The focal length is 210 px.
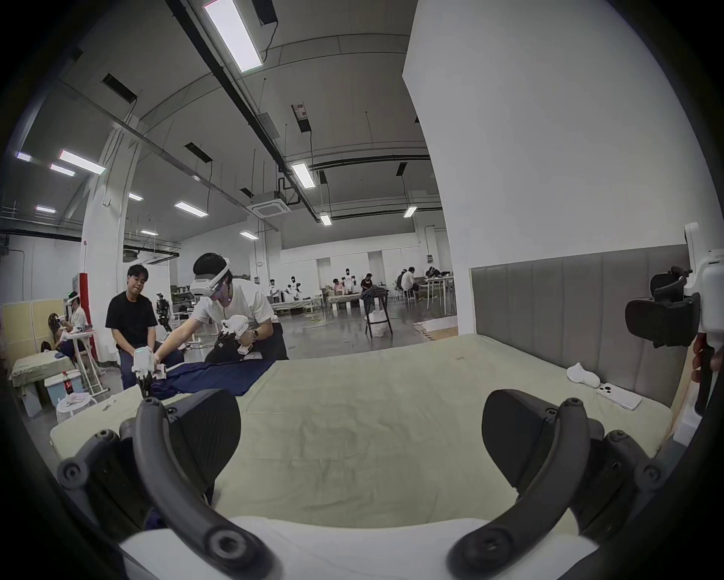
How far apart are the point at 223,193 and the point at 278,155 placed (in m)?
3.16

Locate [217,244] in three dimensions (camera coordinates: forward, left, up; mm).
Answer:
(7743, 6231, 2012)

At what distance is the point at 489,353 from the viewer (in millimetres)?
807

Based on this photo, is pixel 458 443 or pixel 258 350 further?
pixel 258 350

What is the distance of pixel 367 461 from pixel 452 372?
486 millimetres

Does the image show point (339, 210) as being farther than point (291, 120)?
Yes

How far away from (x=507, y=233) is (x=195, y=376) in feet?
5.72

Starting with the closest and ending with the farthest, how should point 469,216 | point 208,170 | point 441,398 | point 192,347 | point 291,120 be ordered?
1. point 441,398
2. point 469,216
3. point 192,347
4. point 291,120
5. point 208,170

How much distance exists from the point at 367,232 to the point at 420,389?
7.88m

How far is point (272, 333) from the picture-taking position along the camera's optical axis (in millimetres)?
1336

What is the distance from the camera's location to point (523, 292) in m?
0.71

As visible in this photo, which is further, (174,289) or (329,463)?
(174,289)

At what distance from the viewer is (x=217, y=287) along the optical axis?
955 millimetres

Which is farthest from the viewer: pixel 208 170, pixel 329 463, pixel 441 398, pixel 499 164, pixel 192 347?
pixel 208 170

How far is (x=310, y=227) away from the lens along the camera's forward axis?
26.008 feet

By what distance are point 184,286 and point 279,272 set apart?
4943 millimetres

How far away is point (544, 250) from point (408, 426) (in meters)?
0.82

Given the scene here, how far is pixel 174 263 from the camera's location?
24.639 ft

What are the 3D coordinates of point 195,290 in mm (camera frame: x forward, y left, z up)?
(889, 861, 2)

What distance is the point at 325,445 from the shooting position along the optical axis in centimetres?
42.2

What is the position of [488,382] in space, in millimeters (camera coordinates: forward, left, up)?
(584, -413, -299)

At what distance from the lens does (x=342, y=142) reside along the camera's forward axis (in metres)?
5.35

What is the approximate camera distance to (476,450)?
1.066 feet
